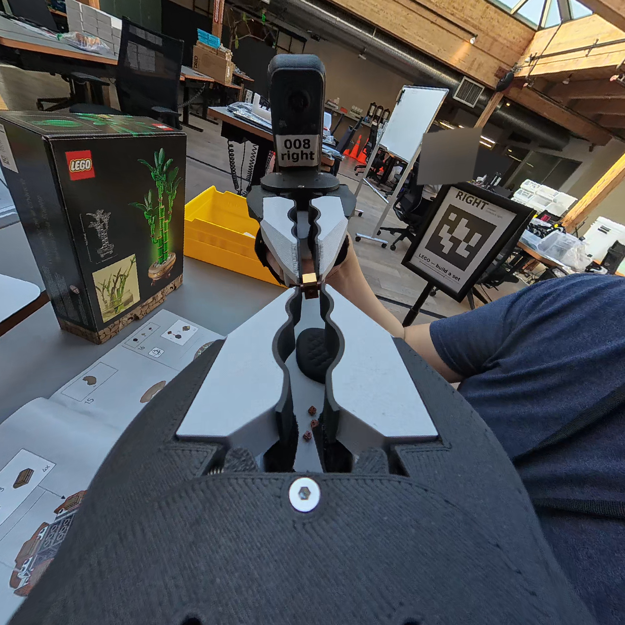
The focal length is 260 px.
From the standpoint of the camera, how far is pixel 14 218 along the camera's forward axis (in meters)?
0.307

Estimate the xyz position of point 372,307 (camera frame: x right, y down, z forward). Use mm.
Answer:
(93, -8, 403)

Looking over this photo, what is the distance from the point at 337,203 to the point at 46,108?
13.266 ft

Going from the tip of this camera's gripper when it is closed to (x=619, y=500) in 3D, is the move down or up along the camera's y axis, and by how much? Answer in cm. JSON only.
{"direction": "down", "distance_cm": 16.2}

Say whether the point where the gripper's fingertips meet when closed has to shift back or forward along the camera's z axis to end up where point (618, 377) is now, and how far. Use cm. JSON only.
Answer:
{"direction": "forward", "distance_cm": 8.5}

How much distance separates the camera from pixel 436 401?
72 millimetres

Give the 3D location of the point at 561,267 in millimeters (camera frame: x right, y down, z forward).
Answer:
(1829, -334, 1930)

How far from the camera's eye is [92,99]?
223.7 cm

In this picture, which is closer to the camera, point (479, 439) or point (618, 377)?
point (479, 439)

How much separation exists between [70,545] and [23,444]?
0.335 m

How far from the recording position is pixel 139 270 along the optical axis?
38.5cm

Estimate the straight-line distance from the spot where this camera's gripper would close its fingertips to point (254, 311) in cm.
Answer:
40.3

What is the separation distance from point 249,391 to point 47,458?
33.1cm

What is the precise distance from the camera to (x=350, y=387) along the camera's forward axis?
0.252 ft

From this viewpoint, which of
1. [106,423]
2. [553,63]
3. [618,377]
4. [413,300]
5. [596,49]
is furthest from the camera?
[553,63]

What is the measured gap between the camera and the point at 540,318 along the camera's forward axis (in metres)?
0.307

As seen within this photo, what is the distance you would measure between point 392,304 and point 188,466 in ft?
7.637

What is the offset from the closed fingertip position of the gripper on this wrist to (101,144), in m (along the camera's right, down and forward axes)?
(-0.209, -0.153, 0.107)

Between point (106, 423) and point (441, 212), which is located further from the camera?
point (441, 212)

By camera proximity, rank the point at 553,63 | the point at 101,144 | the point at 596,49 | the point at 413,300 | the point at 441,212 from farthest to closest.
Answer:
the point at 553,63 → the point at 596,49 → the point at 413,300 → the point at 441,212 → the point at 101,144

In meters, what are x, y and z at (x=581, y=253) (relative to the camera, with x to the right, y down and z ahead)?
(2.074, -0.456, 2.024)

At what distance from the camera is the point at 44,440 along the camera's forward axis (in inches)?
10.51

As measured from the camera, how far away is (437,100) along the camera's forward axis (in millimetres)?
2405

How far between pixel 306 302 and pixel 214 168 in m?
3.419

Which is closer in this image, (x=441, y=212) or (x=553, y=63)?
(x=441, y=212)

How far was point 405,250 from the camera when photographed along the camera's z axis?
3.457 meters

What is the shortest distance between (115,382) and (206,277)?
0.280 metres
